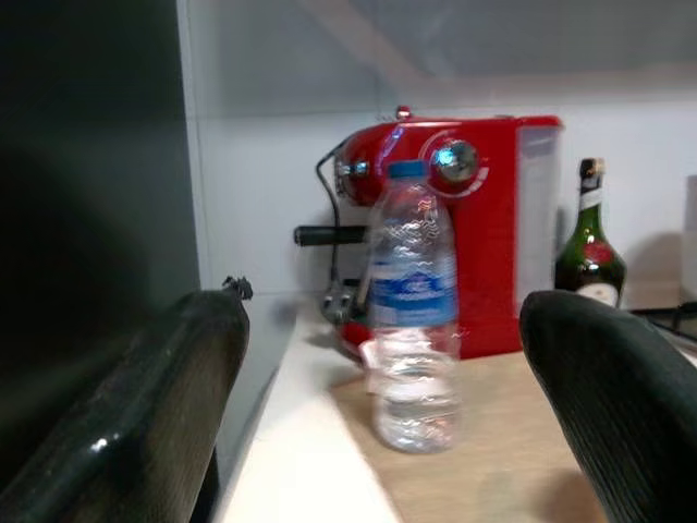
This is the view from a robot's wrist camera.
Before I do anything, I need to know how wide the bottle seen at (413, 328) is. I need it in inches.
2.4 inches

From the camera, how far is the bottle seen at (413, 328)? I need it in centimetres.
31.0 centimetres

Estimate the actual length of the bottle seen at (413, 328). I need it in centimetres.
20.7 centimetres

